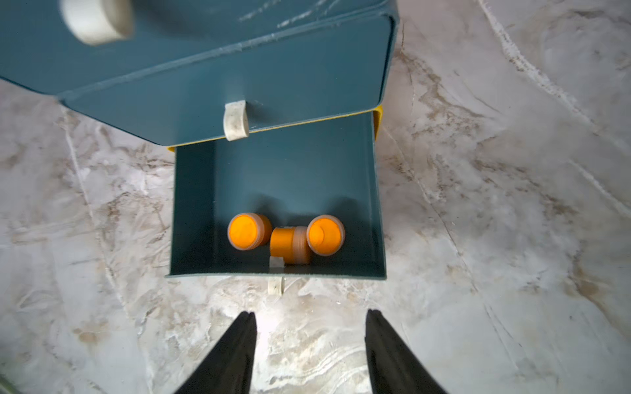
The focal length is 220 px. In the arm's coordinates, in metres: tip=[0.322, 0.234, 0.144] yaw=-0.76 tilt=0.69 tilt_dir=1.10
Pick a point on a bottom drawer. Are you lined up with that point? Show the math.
Bottom drawer: pixel (292, 174)
Spot straight below the gripper: (342, 276)
Error right in the picture ≈ -0.052 m
Error up in the picture ≈ 0.100 m
Picture right, in the arm's axes = (cos(yaw), sin(yaw)) = (cos(-0.76), sin(-0.76)) = (0.725, -0.689)
Picture up, in the arm's axes = (-sin(yaw), cos(yaw)) = (0.689, 0.725)
Move = error right × picture right + error up × picture up = -0.052 × (0.725, -0.689) + 0.100 × (0.689, 0.725) = (0.031, 0.108) m
Goal = tip + move = (0.322, 0.234) + (0.031, 0.108) = (0.353, 0.342) m
Distance to move = √(0.031² + 0.108²) = 0.112 m
Lined up (within 0.02 m)? 0.112 ≥ 0.02, so no
